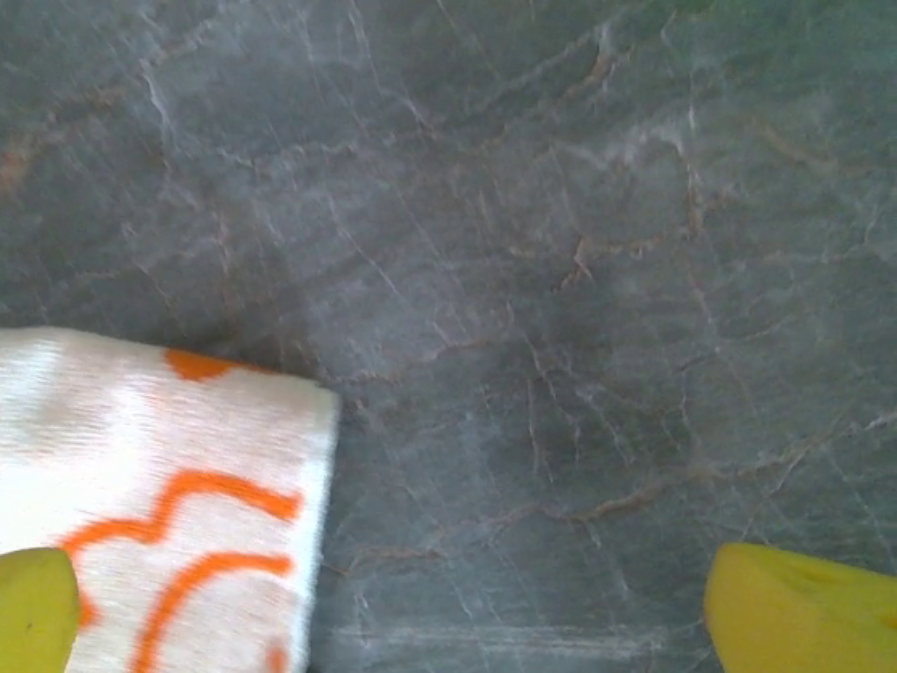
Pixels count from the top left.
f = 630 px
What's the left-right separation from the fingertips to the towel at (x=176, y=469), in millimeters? Left: 62 millimeters
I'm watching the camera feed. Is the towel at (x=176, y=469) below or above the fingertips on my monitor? Above
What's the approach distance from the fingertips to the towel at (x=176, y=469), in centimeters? About 7.8 centimeters
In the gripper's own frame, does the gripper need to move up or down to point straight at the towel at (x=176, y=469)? Down
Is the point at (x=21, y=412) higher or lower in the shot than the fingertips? Higher
